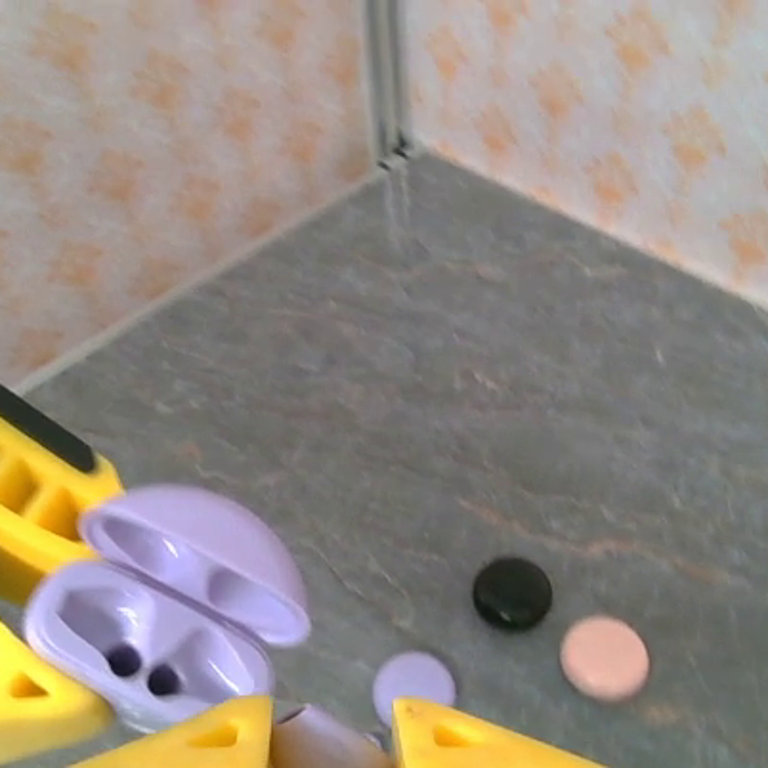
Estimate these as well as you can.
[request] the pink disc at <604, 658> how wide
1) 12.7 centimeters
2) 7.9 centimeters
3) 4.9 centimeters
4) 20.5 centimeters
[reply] 3
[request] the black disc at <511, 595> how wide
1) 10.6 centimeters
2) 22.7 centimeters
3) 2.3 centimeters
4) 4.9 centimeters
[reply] 4
